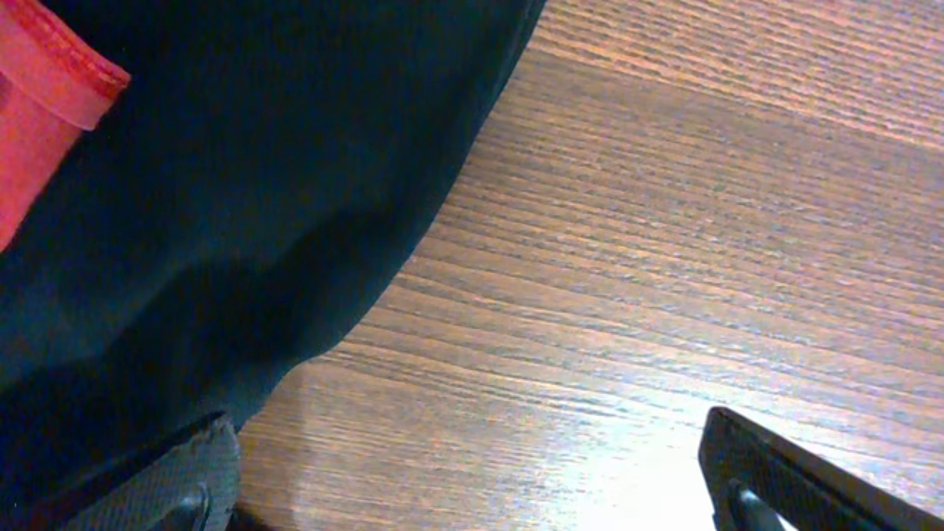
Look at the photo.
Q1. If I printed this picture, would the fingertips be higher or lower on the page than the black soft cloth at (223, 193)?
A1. lower

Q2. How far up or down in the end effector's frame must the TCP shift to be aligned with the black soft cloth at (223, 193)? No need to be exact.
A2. up by 3 cm

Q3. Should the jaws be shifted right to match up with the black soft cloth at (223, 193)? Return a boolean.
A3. false

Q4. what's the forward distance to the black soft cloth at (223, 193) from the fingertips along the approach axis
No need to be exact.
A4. approximately 5 cm

